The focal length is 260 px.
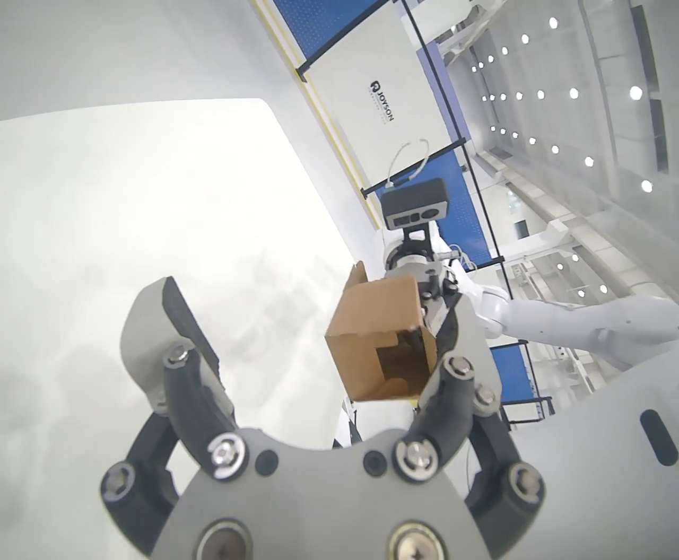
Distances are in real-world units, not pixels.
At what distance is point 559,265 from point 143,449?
21.433ft

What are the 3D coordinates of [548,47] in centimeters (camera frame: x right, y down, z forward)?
(364.9, -385.0, 362.5)

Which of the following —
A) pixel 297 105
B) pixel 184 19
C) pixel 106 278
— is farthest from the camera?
pixel 297 105

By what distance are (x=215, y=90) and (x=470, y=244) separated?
2.905 meters

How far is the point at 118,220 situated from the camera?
10.37 inches

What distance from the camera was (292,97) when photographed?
2283 millimetres

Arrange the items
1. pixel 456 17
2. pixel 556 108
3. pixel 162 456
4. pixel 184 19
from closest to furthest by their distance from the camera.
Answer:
pixel 162 456
pixel 184 19
pixel 456 17
pixel 556 108

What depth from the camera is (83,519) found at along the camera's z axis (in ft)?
0.566

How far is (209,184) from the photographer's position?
38.5cm

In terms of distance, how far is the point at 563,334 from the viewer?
1.532ft

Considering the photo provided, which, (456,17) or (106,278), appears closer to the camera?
(106,278)

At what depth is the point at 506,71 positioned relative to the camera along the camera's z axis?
4742 mm

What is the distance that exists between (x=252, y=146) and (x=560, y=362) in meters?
5.919

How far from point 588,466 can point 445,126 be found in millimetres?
2936

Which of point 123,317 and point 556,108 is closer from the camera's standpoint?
point 123,317

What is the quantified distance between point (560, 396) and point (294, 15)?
250.25 inches

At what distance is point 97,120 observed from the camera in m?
0.265

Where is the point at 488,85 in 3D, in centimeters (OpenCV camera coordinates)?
(348.2, -420.2, 504.2)

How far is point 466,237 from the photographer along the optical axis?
9.609 ft

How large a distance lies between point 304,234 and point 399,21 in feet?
9.117

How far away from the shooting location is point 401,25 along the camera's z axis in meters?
2.104

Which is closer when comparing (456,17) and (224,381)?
(224,381)

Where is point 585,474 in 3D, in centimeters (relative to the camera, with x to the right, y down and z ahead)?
(34.4, 25.1, 29.3)
